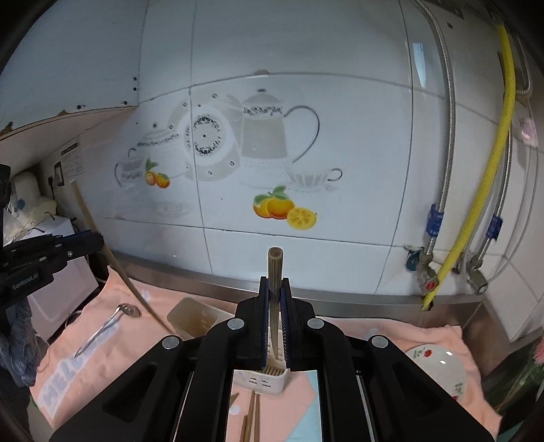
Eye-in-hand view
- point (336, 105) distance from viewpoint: 0.231 m
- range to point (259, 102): 0.251 m
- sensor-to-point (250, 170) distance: 0.301 m
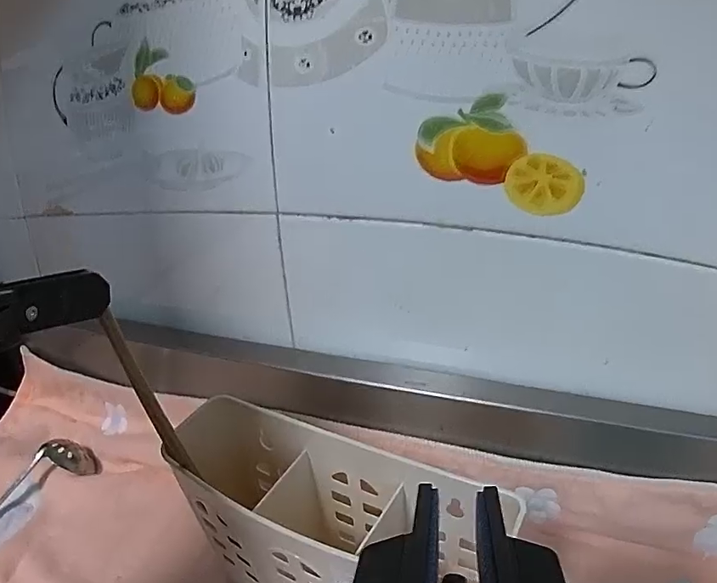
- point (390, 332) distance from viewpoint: 0.368 m
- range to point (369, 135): 0.311 m
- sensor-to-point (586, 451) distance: 0.317 m
